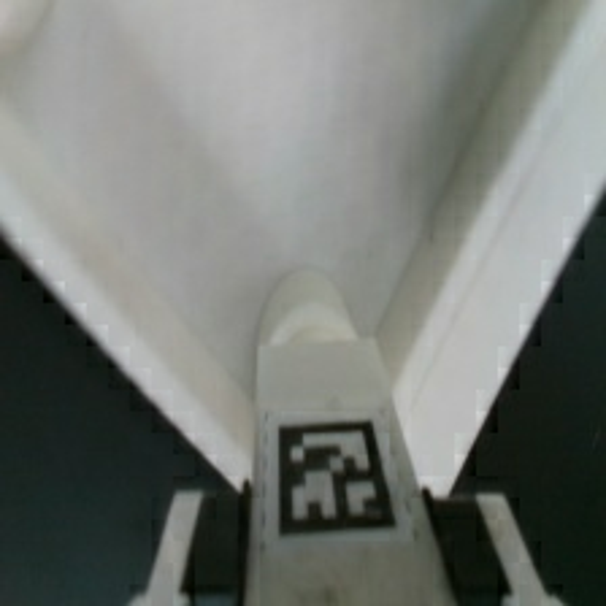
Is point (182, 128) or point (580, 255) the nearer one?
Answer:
point (182, 128)
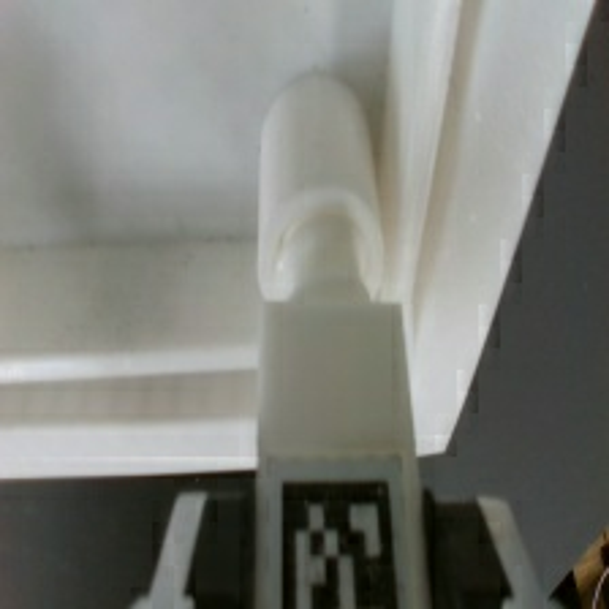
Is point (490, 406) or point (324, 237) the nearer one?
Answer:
point (324, 237)
